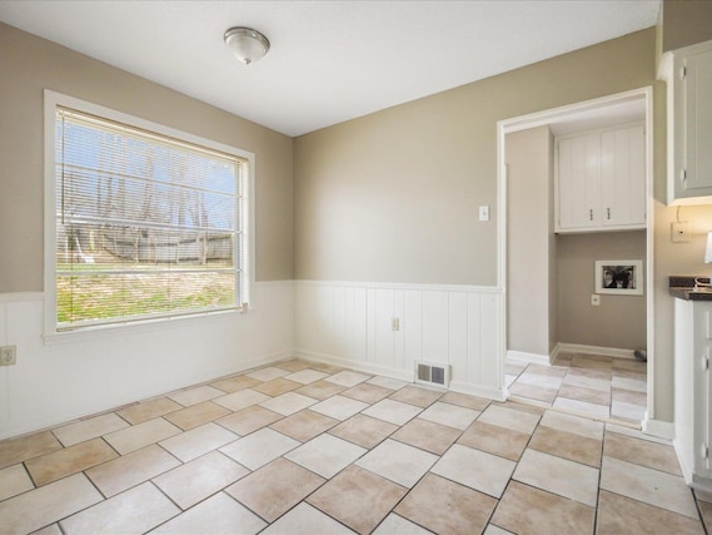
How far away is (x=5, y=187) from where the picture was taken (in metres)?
2.20

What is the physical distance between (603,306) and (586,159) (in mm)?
1661

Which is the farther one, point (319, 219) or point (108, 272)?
point (319, 219)

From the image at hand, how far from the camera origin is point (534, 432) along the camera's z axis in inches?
91.1

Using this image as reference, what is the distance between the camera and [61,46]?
2420 mm

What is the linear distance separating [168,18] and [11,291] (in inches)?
75.1

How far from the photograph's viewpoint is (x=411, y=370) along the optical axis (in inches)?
129

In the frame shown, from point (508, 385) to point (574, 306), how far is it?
1797 mm

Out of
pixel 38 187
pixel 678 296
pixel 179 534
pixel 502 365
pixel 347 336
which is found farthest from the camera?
pixel 347 336

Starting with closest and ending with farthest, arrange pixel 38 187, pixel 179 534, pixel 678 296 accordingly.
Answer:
pixel 179 534
pixel 678 296
pixel 38 187

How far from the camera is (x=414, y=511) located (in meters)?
1.59

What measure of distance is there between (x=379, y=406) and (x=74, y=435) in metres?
1.98

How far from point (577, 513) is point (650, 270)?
4.97 feet

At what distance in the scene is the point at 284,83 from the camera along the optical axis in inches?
116

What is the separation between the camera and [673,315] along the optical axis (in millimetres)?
2210

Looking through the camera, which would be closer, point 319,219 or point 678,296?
point 678,296

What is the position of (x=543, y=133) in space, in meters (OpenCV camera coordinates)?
(1.99, -1.42, 3.90)

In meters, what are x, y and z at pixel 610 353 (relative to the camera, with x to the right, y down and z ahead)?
(2.87, 0.98, 4.16)

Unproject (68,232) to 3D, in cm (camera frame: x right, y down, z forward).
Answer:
(-198, -24, 250)

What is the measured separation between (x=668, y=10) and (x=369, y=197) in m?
2.32

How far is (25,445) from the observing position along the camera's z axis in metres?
2.12

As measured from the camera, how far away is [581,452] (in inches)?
81.7

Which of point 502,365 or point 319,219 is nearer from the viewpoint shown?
point 502,365
